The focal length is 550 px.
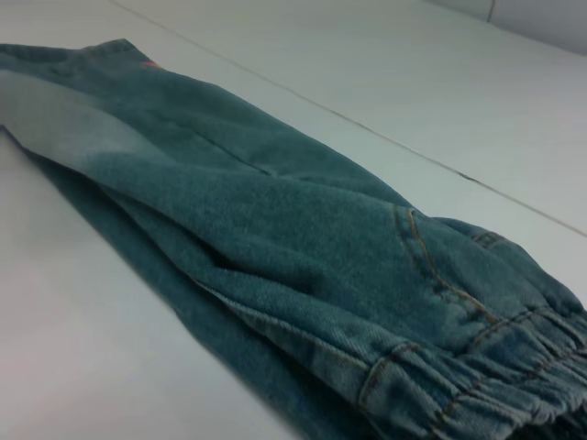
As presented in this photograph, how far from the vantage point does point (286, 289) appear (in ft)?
0.77

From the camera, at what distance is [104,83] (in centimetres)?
46.4

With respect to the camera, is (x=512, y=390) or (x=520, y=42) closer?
(x=512, y=390)

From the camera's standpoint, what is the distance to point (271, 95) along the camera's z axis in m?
0.53

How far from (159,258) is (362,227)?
0.11 meters

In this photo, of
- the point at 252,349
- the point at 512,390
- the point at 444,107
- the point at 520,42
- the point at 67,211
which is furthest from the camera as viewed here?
the point at 520,42

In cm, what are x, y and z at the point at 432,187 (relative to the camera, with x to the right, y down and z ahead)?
(9.9, -2.5, 41.6)

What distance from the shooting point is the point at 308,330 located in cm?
21.6

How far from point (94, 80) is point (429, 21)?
64.1 cm

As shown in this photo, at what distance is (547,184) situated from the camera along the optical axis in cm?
45.1

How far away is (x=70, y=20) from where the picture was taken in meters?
0.65

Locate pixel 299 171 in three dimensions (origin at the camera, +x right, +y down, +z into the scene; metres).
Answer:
(0.000, -0.033, 0.370)

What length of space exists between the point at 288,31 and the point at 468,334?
61.9cm

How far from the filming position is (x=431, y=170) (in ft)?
1.44

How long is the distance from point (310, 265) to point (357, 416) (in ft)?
0.21

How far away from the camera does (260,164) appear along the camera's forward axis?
379 mm

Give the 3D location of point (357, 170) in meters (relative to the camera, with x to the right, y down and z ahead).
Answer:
(0.039, -0.034, 0.372)

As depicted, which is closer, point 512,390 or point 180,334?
point 512,390

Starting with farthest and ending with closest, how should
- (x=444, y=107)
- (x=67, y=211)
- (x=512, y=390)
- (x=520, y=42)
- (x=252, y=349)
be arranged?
(x=520, y=42)
(x=444, y=107)
(x=67, y=211)
(x=252, y=349)
(x=512, y=390)

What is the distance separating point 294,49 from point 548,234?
417mm

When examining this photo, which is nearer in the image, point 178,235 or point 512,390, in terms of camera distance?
point 512,390

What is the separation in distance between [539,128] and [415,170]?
206 mm

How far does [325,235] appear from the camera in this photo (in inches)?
10.04
